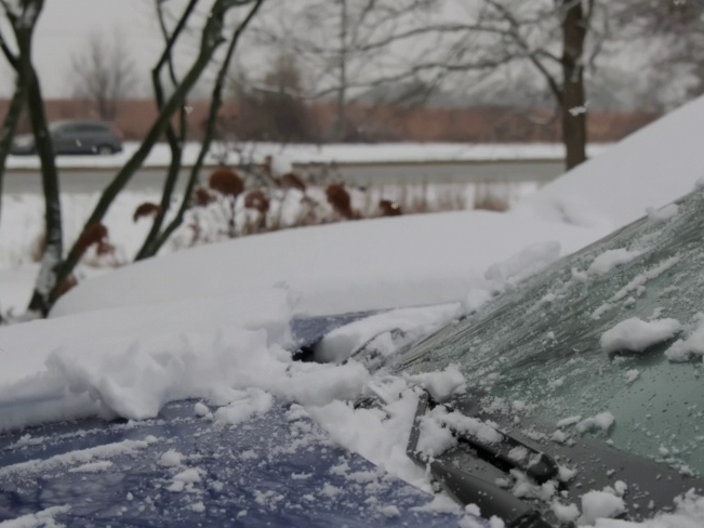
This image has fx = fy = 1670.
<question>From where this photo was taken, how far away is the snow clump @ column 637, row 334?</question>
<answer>Roughly 5.1 feet</answer>
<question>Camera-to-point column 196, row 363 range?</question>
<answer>Roughly 5.8 feet</answer>
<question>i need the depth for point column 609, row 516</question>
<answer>Roughly 4.6 feet</answer>
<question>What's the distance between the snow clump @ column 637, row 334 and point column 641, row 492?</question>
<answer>Roughly 0.7 feet</answer>
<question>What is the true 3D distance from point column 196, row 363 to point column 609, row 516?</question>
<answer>Roughly 1.8 feet</answer>
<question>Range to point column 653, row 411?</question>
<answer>Roughly 4.8 feet</answer>
